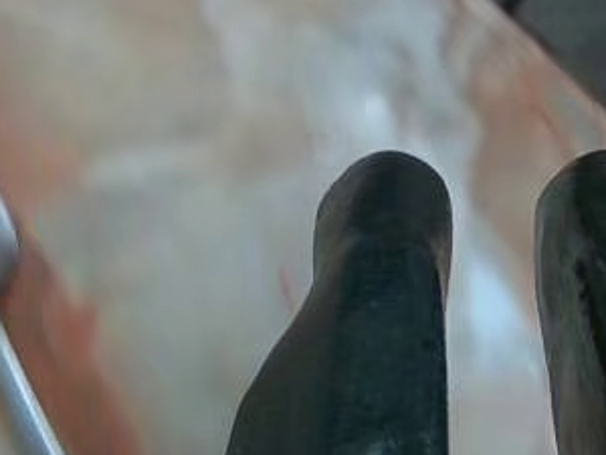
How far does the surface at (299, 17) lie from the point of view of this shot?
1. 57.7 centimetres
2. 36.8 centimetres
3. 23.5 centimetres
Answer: 3
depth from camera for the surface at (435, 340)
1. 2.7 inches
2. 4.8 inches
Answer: 1
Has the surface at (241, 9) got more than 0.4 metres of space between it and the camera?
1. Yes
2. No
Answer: 2
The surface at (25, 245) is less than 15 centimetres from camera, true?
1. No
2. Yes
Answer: 1
